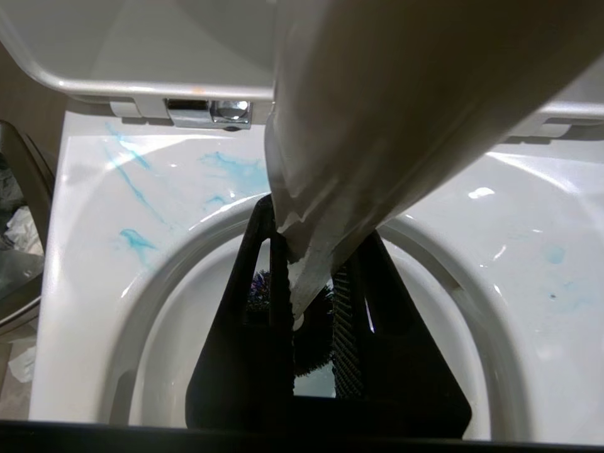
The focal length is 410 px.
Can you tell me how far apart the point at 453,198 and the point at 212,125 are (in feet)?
0.582

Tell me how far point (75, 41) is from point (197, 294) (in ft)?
0.698

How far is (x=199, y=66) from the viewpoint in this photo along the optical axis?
235 millimetres

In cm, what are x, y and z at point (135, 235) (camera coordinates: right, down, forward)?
(-11.8, 0.6, 27.6)

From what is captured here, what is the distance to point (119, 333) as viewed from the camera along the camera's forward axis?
0.266m

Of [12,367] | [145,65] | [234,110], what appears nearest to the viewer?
[145,65]

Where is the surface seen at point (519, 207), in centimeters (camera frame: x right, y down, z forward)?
(14.9, -1.3, 29.1)

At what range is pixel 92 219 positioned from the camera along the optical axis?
10.87 inches

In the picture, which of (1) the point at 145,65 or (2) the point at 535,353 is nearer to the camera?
(1) the point at 145,65

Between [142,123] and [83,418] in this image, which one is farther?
[142,123]

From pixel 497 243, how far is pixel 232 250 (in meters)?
0.200

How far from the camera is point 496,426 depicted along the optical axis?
319 millimetres

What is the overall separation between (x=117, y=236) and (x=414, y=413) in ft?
0.837

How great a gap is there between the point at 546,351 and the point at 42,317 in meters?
0.338

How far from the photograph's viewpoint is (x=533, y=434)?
0.270 meters

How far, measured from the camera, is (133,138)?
0.288 metres

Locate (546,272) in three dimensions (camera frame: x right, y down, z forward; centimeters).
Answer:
(16.3, 3.1, 28.4)

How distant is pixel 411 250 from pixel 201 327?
0.198 meters

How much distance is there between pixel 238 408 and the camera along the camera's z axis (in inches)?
2.66

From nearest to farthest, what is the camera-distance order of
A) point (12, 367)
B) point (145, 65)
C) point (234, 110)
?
point (145, 65) < point (234, 110) < point (12, 367)

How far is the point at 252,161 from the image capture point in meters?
0.289

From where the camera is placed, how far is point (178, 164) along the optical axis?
286 millimetres

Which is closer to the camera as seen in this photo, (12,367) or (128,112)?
(128,112)
